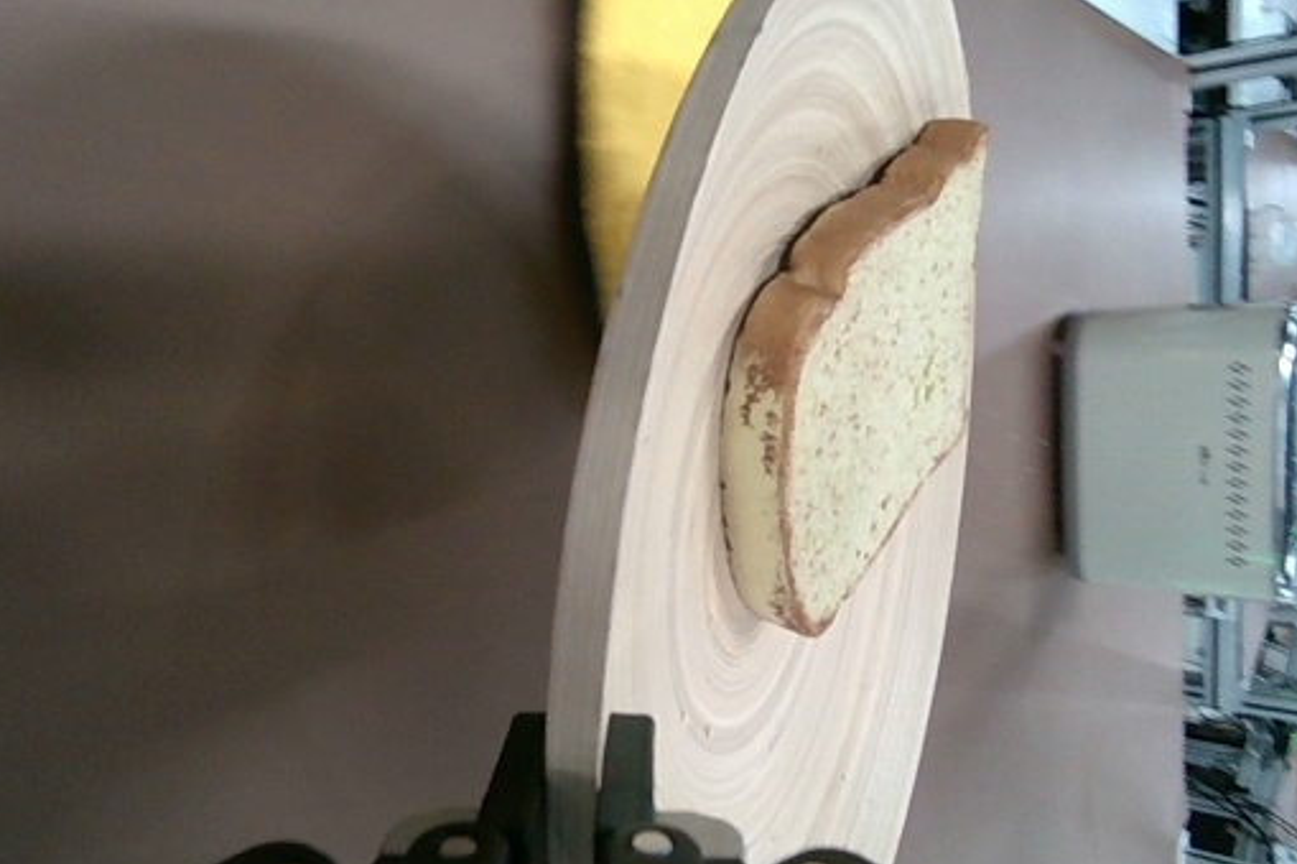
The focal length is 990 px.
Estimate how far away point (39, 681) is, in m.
0.226
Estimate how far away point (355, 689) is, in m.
0.296
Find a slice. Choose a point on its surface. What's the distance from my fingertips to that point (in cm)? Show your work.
Where the fingertips would meet: pixel (578, 810), depth ≈ 16.4 cm
Slice: pixel (849, 368), depth ≈ 24.3 cm
Forward = object depth − fingertip depth = 24.3 − 16.4 = 7.9 cm
Right of the fingertips ≈ 6.2 cm
Down from the fingertips ≈ -7.9 cm
Total distance = √(forward² + right² + down²) = √(7.9² + 6.2² + (-7.9)²) = 12.8 cm
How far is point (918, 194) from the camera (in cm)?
26.5
